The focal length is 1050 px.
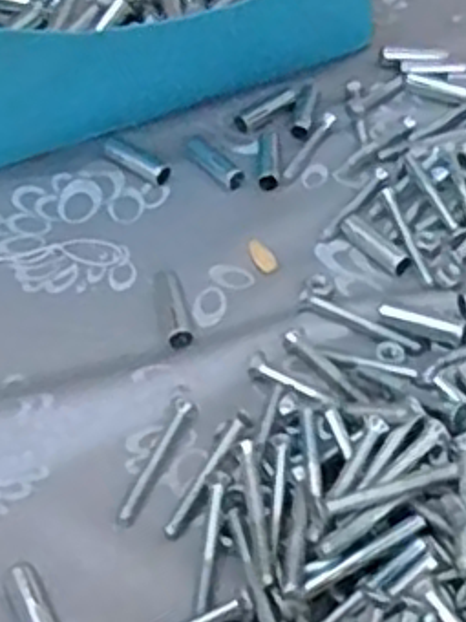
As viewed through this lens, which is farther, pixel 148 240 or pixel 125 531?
pixel 148 240

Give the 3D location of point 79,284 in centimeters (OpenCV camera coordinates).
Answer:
(-7.1, -1.3, 49.0)

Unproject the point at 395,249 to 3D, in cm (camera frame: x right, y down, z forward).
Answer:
(7.7, -2.9, 49.7)

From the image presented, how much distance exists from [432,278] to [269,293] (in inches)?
2.98

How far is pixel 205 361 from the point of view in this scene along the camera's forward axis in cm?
45.3

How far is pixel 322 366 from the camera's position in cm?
45.1

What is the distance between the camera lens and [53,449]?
0.42m

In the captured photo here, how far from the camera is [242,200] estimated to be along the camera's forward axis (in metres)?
0.53

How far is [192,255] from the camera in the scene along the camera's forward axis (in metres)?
0.50

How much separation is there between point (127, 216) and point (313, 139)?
11.1 centimetres

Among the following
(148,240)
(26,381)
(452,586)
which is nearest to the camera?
(452,586)

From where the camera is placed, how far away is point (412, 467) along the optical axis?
385 millimetres

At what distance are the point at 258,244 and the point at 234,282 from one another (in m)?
0.03

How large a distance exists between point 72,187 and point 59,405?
0.473 ft

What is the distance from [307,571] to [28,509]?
0.366ft

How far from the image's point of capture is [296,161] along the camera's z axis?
0.55 meters

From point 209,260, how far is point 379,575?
184 mm

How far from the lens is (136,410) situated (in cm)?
43.5

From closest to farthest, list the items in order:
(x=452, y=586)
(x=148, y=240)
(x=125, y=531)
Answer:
(x=452, y=586) < (x=125, y=531) < (x=148, y=240)

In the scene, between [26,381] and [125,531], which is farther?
[26,381]

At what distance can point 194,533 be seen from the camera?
39.9cm

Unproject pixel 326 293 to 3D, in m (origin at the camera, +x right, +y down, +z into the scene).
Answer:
(0.042, -0.008, 0.479)
